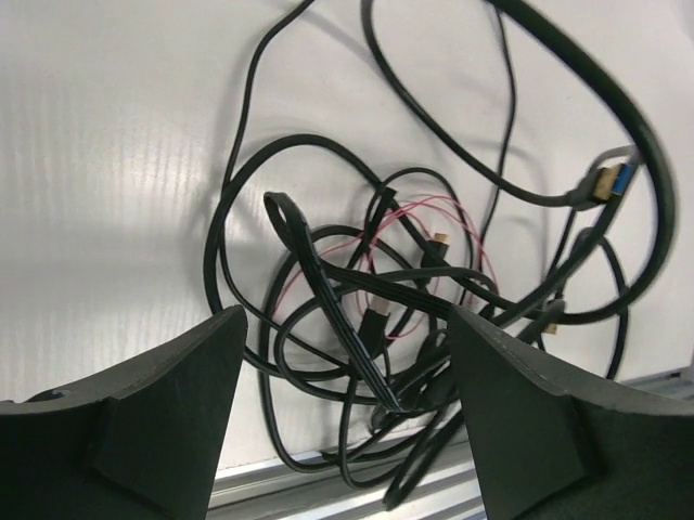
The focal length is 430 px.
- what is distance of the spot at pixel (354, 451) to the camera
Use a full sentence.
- The camera sees the spot at pixel (354, 451) at a depth of 275 mm.
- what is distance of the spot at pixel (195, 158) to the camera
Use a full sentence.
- The camera sees the spot at pixel (195, 158) at a depth of 193 mm.
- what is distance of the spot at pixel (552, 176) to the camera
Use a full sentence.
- The camera sees the spot at pixel (552, 176) at a depth of 335 mm.
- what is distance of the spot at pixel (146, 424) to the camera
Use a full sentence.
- The camera sees the spot at pixel (146, 424) at a depth of 80 mm.
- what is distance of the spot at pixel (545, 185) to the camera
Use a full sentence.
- The camera sees the spot at pixel (545, 185) at a depth of 332 mm.
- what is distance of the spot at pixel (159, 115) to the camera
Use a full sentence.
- The camera sees the spot at pixel (159, 115) at a depth of 182 mm.
